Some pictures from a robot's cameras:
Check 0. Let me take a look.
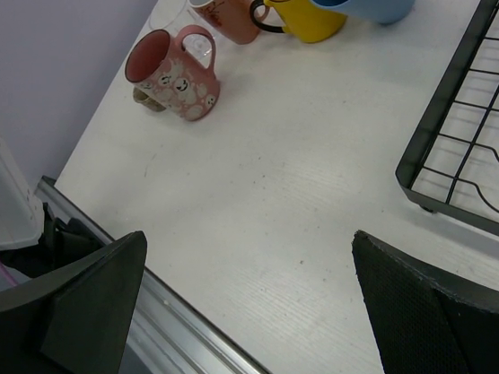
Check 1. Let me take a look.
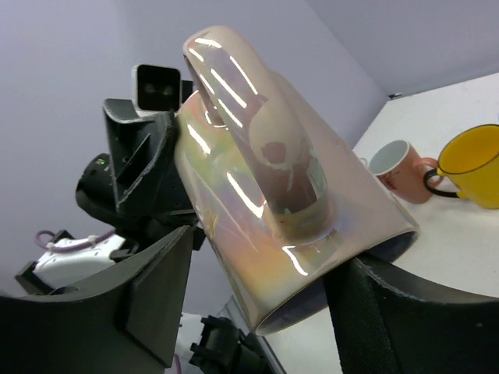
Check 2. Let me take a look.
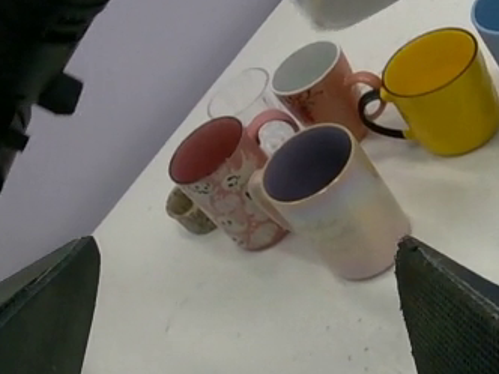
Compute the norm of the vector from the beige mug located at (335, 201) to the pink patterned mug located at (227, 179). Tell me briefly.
Best guess: 5.2 inches.
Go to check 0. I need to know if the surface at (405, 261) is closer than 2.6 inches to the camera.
nope
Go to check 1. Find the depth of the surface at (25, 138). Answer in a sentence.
It's roughly 26.4 inches from the lens.
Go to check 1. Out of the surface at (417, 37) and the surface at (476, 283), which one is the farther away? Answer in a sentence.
I'd go with the surface at (417, 37).
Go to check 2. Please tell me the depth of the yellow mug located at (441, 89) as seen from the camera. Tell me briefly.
Depth: 19.3 inches.
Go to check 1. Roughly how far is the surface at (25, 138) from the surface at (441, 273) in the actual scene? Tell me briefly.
Roughly 33.1 inches.
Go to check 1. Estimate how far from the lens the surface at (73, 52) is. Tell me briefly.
Close to 26.9 inches.
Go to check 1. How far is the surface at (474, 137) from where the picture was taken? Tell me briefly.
About 17.0 inches from the camera.
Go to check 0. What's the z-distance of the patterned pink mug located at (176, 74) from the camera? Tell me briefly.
18.9 inches.
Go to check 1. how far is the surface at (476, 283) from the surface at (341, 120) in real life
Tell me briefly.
About 24.2 inches apart.
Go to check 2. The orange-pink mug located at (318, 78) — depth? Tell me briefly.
Somewhere near 22.4 inches.
